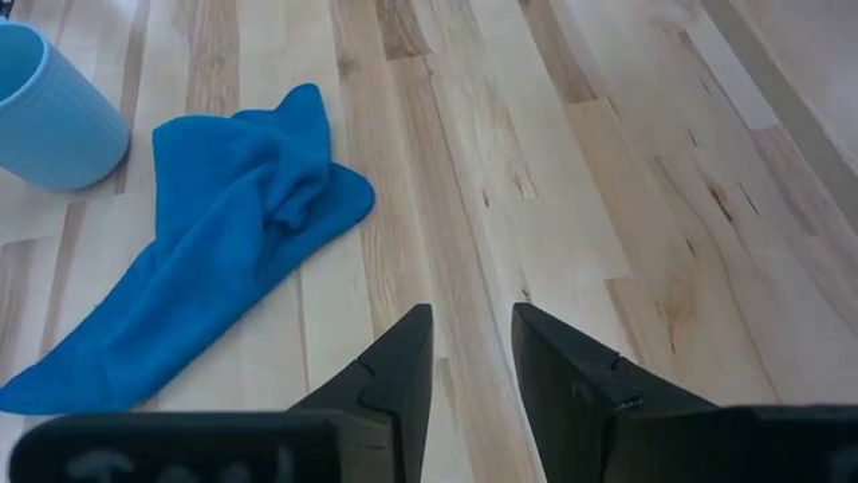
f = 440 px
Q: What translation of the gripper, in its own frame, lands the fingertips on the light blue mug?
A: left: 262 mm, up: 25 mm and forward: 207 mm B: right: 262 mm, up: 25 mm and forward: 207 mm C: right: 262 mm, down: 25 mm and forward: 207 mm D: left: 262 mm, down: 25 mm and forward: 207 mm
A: A: left: 262 mm, up: 25 mm and forward: 207 mm
